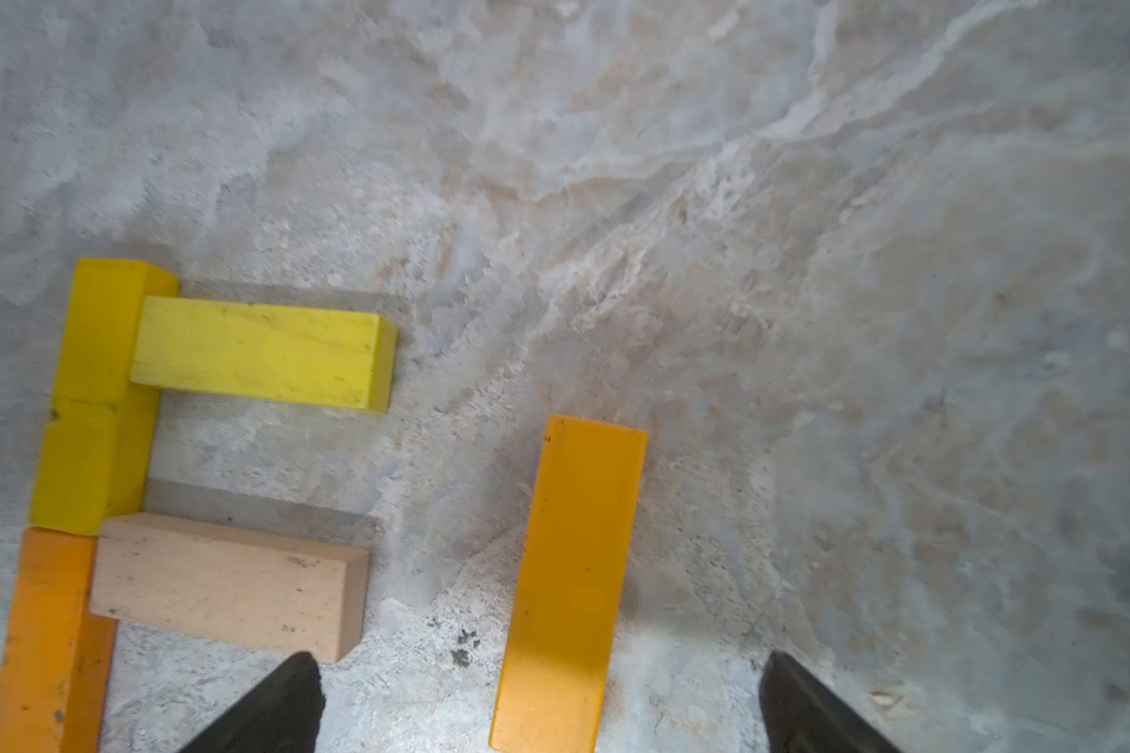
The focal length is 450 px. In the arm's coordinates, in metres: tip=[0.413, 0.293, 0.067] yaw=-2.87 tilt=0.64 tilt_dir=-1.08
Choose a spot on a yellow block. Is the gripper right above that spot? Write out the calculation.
Yellow block: at (546, 723)
Where the gripper would land: (553, 627)
Error right in the image ≈ -0.003 m
Error up in the image ≈ -0.024 m
Image right, in the arm's axes = (cos(yaw), sin(yaw)) = (cos(-2.87), sin(-2.87)) = (-0.963, -0.268)
Image up, in the arm's axes = (-sin(yaw), cos(yaw)) = (0.268, -0.963)
Move = error right × image right + error up × image up = -0.003 × (-0.963, -0.268) + (-0.024) × (0.268, -0.963) = (-0.004, 0.024) m
New position = tip + move = (0.413, 0.293) + (-0.004, 0.024) = (0.409, 0.317) m
Distance to move = √((-0.004)² + 0.024²) = 0.024 m
Lined up (within 0.02 m)? 0.024 ≥ 0.02, so no
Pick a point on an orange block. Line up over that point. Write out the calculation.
Orange block: at (48, 704)
Where the gripper would land: (553, 627)
Error right in the image ≈ -0.175 m
Error up in the image ≈ -0.033 m
Image right, in the arm's axes = (cos(yaw), sin(yaw)) = (cos(-2.87), sin(-2.87)) = (-0.963, -0.268)
Image up, in the arm's axes = (-sin(yaw), cos(yaw)) = (0.268, -0.963)
Move = error right × image right + error up × image up = -0.175 × (-0.963, -0.268) + (-0.033) × (0.268, -0.963) = (0.160, 0.079) m
New position = tip + move = (0.413, 0.293) + (0.160, 0.079) = (0.573, 0.372) m
Distance to move = √(0.160² + 0.079²) = 0.178 m
Lined up before the move (within 0.02 m)? 0.178 ≥ 0.02, so no
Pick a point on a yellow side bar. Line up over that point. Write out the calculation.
Yellow side bar: at (93, 468)
Where the gripper would land: (553, 627)
Error right in the image ≈ -0.162 m
Error up in the image ≈ 0.042 m
Image right, in the arm's axes = (cos(yaw), sin(yaw)) = (cos(-2.87), sin(-2.87)) = (-0.963, -0.268)
Image up, in the arm's axes = (-sin(yaw), cos(yaw)) = (0.268, -0.963)
Move = error right × image right + error up × image up = -0.162 × (-0.963, -0.268) + 0.042 × (0.268, -0.963) = (0.167, 0.003) m
New position = tip + move = (0.413, 0.293) + (0.167, 0.003) = (0.580, 0.296) m
Distance to move = √(0.167² + 0.003²) = 0.167 m
Lined up before the move (within 0.02 m)? 0.167 ≥ 0.02, so no
